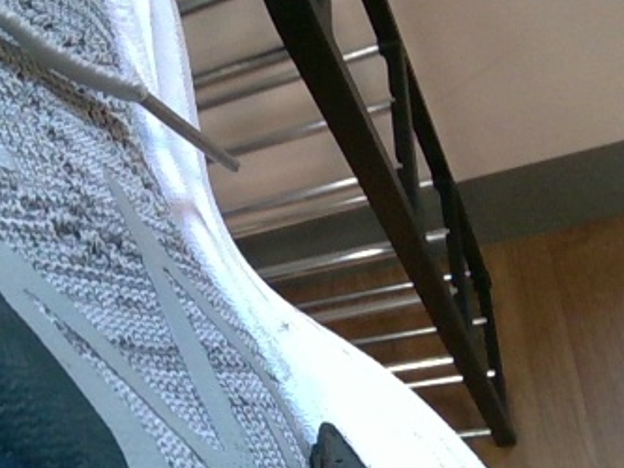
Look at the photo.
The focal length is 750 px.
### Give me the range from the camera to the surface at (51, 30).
around 117mm

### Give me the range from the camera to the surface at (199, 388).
around 78mm

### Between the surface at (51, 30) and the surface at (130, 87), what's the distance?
around 15mm

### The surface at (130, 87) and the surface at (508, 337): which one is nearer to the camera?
the surface at (130, 87)

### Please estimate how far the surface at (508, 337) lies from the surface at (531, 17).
around 301mm

